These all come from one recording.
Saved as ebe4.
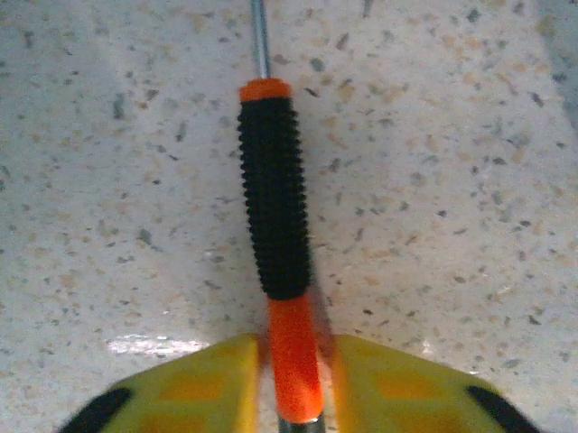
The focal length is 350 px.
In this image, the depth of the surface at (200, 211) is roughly 9 cm.
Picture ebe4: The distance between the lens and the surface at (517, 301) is 8 cm.
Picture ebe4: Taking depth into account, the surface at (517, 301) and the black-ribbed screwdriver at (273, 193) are 6 cm apart.
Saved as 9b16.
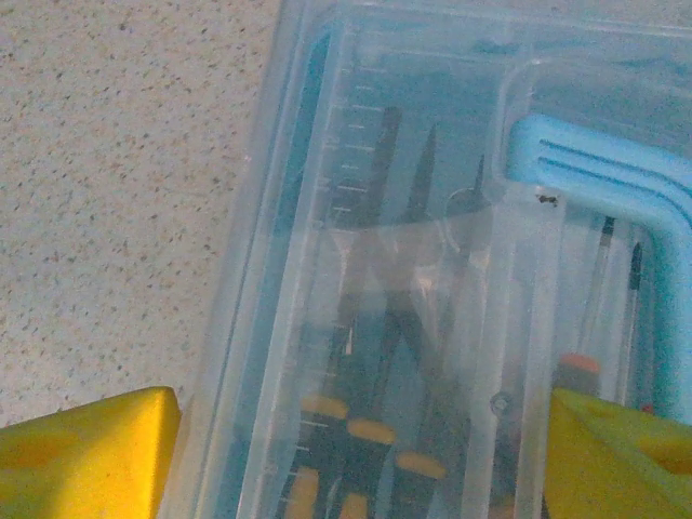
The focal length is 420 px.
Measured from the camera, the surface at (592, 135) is 9 cm away.
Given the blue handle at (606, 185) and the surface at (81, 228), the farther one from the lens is the surface at (81, 228).
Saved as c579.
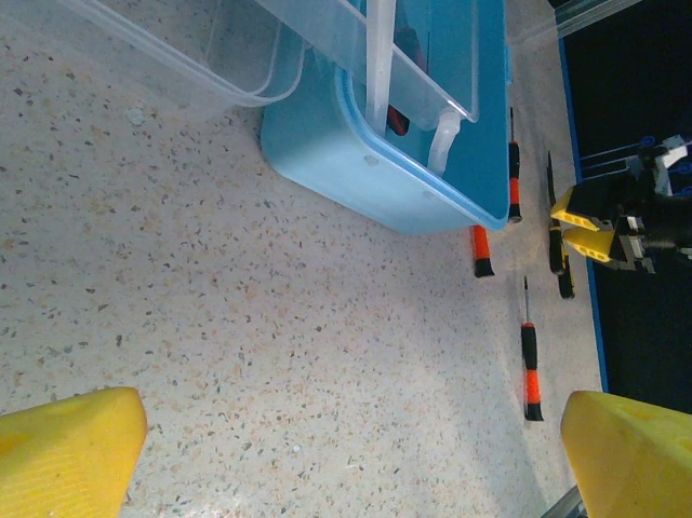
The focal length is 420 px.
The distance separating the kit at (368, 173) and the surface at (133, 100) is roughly 11 cm.
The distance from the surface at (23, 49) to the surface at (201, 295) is 11 cm.
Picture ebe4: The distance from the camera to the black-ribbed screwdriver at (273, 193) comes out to 7 cm.
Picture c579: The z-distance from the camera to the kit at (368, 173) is 21 cm.
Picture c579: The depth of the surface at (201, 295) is 19 cm.
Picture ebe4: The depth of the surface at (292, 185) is 8 cm.
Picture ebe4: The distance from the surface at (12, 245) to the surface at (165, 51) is 7 cm.
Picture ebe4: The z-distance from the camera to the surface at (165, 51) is 8 cm.
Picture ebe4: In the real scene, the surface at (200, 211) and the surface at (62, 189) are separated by 4 cm, point to point.
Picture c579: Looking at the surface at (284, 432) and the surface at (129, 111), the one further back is the surface at (284, 432).
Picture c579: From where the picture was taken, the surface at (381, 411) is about 26 cm away.
